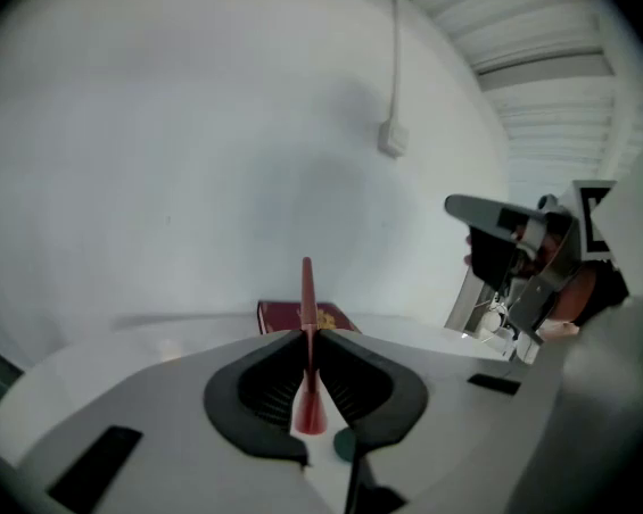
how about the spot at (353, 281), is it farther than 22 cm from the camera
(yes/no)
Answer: Yes
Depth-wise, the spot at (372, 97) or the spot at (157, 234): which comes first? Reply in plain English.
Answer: Depth-wise, of the spot at (372, 97) and the spot at (157, 234), the nearer is the spot at (157, 234).
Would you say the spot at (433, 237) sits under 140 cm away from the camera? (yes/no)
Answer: Yes
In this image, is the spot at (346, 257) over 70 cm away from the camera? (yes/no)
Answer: No
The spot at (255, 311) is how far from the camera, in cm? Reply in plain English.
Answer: The spot at (255, 311) appears at a camera distance of 42.0 cm.
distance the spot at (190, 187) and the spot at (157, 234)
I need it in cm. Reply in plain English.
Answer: Measured in 3D, the distance from the spot at (190, 187) to the spot at (157, 234) is 12.7 cm.
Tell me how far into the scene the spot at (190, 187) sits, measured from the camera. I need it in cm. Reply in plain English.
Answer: The distance from the camera to the spot at (190, 187) is 27.9 cm.
